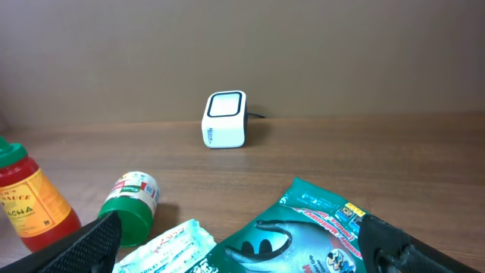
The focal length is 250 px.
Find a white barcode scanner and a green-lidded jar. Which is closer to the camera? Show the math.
White barcode scanner: at (224, 120), depth ≈ 50.2 cm
Green-lidded jar: at (132, 199), depth ≈ 31.2 cm
Depths: 31.2 < 50.2
Answer: green-lidded jar
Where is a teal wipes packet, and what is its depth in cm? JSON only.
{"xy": [298, 239], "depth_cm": 26.4}
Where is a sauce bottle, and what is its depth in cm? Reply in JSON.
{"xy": [41, 213], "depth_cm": 28.7}
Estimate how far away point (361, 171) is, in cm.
39.5
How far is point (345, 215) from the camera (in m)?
0.289
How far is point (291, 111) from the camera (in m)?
0.608
